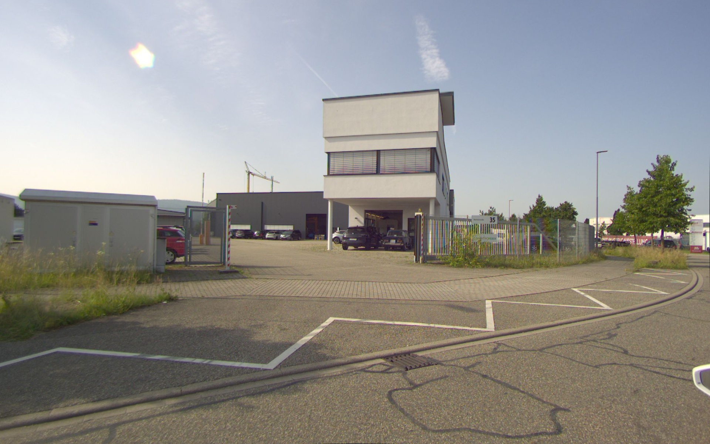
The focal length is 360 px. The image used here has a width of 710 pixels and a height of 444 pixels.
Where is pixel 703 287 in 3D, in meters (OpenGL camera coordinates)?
(10.09, -1.76, -10.63)

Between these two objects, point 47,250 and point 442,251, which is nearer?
point 47,250

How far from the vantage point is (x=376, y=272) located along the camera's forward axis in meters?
12.1

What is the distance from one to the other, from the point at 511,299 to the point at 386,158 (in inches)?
673

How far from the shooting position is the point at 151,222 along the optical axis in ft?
35.1

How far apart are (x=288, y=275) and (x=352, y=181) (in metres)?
14.3

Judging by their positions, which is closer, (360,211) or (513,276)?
(513,276)

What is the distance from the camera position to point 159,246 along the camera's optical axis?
442 inches

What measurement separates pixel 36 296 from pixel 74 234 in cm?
409

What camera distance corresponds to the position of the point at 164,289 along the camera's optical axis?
7.48 metres

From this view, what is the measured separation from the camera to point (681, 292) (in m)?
9.58

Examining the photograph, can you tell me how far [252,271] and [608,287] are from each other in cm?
1039

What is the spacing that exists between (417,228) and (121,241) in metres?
10.8

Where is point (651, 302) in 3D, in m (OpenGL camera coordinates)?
(6.67, -1.70, -8.27)

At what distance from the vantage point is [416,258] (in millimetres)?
15938

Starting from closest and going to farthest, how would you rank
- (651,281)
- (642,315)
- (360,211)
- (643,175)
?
(642,315), (651,281), (643,175), (360,211)

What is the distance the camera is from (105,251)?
1007cm

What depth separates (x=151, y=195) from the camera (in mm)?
10587

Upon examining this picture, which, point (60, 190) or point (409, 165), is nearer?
point (60, 190)

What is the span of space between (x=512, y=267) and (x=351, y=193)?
41.6 feet

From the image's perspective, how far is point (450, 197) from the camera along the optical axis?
59364 mm

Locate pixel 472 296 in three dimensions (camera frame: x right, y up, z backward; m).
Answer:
(2.66, -1.59, -8.46)

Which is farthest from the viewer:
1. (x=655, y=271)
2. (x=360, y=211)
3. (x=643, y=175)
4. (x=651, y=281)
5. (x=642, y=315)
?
(x=360, y=211)
